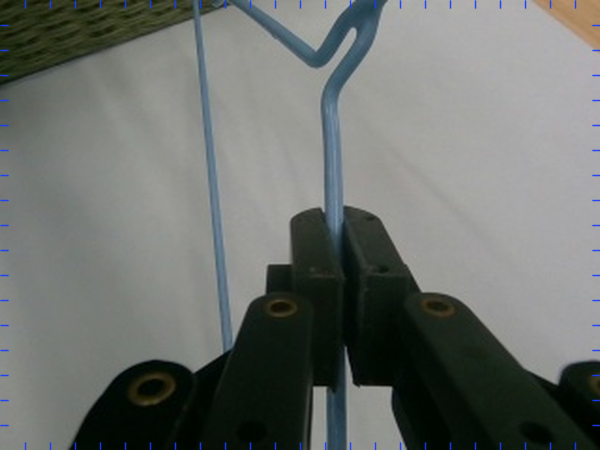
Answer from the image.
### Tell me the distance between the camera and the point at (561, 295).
24.1cm

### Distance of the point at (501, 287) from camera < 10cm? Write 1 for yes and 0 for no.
0

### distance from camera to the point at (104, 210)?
27.1cm

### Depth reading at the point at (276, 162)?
28.4cm

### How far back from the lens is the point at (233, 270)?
25.1cm

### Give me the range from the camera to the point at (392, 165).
28.2cm

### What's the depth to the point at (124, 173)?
28.3cm

